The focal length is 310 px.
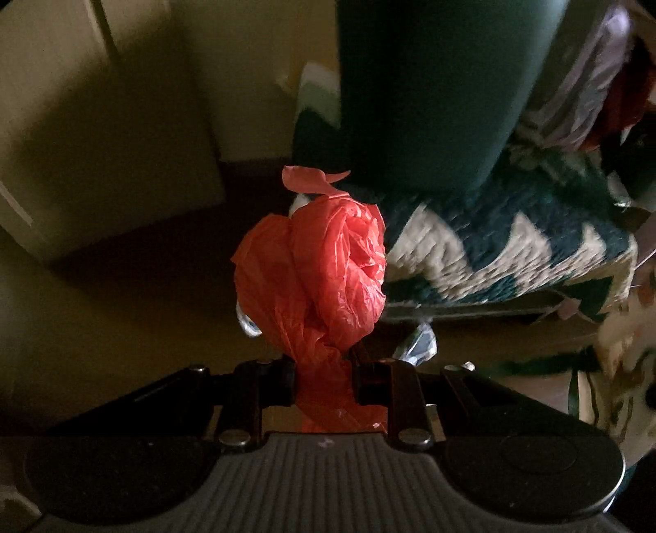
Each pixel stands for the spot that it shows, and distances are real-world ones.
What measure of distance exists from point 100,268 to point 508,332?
1152 millimetres

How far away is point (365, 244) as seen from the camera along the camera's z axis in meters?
0.139

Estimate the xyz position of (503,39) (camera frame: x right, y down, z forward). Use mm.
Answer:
(143, -188, 162)

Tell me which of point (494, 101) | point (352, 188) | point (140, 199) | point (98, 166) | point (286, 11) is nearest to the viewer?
point (494, 101)

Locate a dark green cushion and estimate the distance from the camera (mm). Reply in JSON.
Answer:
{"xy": [431, 90], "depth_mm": 225}

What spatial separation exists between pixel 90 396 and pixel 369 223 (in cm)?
84.6

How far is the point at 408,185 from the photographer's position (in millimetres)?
346

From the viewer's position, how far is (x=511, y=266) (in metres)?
0.359

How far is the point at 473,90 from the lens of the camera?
21.6 cm

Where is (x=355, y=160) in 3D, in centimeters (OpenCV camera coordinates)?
(3.3, -12.8, 33.3)

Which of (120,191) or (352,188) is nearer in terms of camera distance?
(352,188)

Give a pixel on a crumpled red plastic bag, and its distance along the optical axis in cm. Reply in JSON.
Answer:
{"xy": [323, 270], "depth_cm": 12.3}

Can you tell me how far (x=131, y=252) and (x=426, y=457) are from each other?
3.096 ft

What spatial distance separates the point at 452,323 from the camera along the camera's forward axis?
26.20 inches

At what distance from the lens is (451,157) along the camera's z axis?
299 millimetres

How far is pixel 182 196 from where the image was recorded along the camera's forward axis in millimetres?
772

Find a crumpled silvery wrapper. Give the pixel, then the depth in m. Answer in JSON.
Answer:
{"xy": [416, 344], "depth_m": 0.601}

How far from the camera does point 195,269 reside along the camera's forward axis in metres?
0.749

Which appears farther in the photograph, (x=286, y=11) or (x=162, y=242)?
(x=162, y=242)

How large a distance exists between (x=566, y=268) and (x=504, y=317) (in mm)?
326
